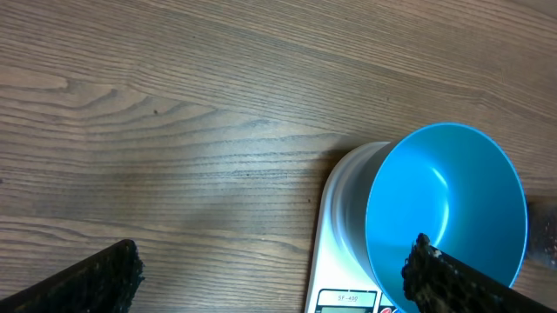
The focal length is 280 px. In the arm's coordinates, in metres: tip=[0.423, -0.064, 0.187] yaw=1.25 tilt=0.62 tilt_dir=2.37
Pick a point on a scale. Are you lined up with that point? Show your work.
Scale: at (343, 290)
Going straight down, the gripper lands at: (220, 208)
Offset right in the image ≈ 0.124 m
Offset up in the image ≈ -0.084 m
Image right, in the arm's axes = (cos(yaw), sin(yaw)) = (cos(1.25), sin(1.25)) = (0.315, 0.949)
Image up, in the arm's axes = (-sin(yaw), cos(yaw)) = (-0.949, 0.315)
Move = offset right × image right + offset up × image up = 0.124 × (0.315, 0.949) + (-0.084) × (-0.949, 0.315) = (0.119, 0.091) m
Goal = tip + move = (0.423, -0.064) + (0.119, 0.091) = (0.542, 0.027) m
Distance to move = √(0.119² + 0.091²) = 0.150 m
Lined up (within 0.02 m)? 0.150 ≥ 0.02, so no
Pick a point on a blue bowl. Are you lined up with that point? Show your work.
Blue bowl: at (447, 194)
Going straight down, the gripper lands at: (220, 208)
Offset right in the image ≈ 0.231 m
Offset up in the image ≈ 0.015 m
Image right, in the arm's axes = (cos(yaw), sin(yaw)) = (cos(1.25), sin(1.25)) = (0.315, 0.949)
Image up, in the arm's axes = (-sin(yaw), cos(yaw)) = (-0.949, 0.315)
Move = offset right × image right + offset up × image up = 0.231 × (0.315, 0.949) + 0.015 × (-0.949, 0.315) = (0.059, 0.224) m
Goal = tip + move = (0.423, -0.064) + (0.059, 0.224) = (0.482, 0.160) m
Distance to move = √(0.059² + 0.224²) = 0.232 m
Lined up (within 0.02 m)? 0.232 ≥ 0.02, so no
